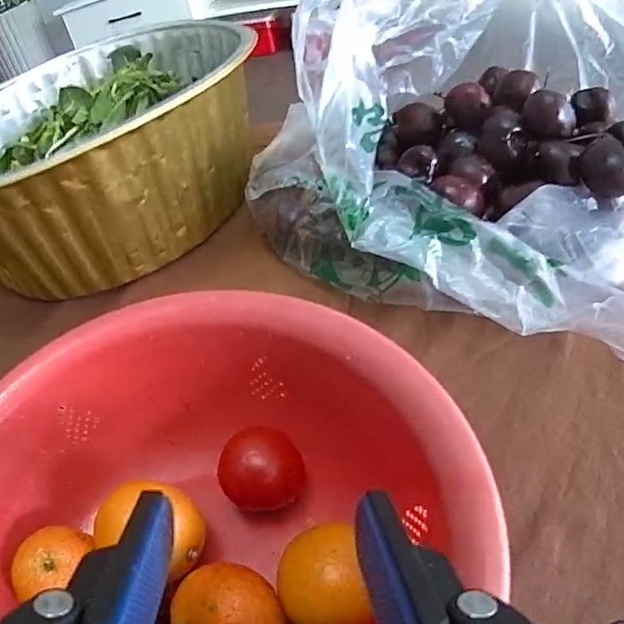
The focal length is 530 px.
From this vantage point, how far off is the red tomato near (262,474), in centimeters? Around 17.9 cm.
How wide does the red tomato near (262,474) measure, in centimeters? My estimate is 3.0 cm.
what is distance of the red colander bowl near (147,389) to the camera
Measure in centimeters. Somewhere near 20.7 cm.
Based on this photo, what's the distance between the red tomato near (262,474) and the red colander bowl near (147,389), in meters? approx 0.060 m
